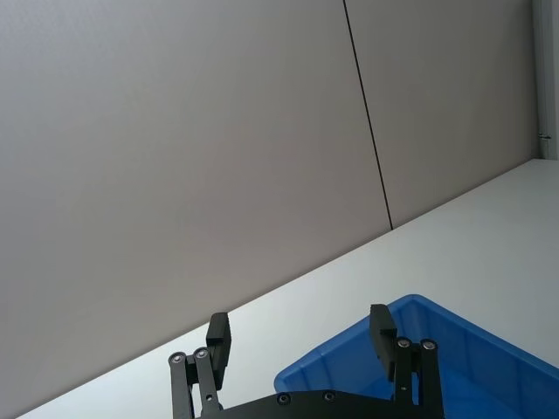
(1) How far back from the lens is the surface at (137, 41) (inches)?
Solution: about 18.0 inches
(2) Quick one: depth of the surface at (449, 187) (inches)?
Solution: about 28.1 inches
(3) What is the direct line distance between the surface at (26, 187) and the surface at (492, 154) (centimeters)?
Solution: about 84.6 centimeters
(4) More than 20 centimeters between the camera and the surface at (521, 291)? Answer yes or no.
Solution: yes
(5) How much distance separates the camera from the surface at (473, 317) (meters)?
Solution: about 0.404 meters
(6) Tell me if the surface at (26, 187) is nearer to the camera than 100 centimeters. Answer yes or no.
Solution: yes
